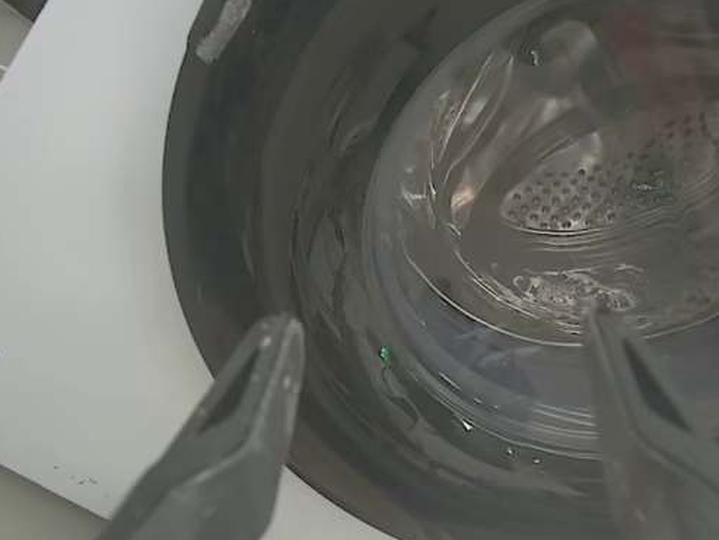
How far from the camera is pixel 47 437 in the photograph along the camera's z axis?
0.568 metres

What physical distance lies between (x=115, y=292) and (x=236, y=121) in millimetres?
170

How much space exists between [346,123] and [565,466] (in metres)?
0.277

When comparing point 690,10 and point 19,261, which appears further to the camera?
point 19,261

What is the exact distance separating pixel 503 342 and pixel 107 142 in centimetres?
27.7

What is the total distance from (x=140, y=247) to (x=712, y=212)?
34.9 cm

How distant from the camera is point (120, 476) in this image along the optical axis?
1.916 ft

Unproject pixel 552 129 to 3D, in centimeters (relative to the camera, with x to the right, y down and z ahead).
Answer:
(11.2, -8.2, 40.9)

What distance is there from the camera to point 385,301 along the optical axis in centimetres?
44.9

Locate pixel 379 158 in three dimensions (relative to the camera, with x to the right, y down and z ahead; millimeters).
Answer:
(12, -60, 392)

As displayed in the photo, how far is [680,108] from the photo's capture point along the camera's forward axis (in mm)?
385

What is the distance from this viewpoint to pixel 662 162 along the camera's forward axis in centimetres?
40.8

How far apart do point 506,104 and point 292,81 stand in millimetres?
124

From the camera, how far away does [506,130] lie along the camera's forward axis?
41.2 centimetres

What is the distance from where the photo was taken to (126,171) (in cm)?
42.0

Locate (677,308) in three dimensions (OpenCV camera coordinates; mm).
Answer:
(216, 26, 463)

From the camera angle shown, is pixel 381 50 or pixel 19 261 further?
pixel 19 261

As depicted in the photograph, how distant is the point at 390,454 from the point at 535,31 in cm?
27.7

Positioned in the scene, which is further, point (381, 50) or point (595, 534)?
point (595, 534)

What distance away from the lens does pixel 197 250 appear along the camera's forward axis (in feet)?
1.319

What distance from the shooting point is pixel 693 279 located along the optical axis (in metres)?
0.449
